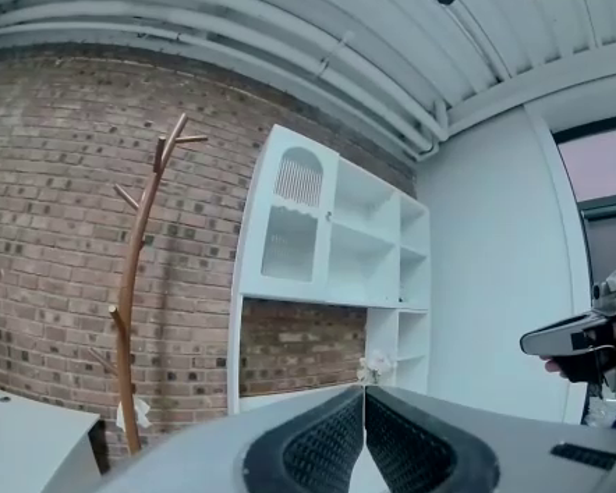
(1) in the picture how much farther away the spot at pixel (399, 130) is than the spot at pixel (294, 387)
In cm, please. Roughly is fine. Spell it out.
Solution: forty-six centimetres
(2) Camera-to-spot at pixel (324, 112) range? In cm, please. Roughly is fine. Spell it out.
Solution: one hundred forty-two centimetres
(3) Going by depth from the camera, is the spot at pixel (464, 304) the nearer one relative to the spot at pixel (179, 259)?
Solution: no
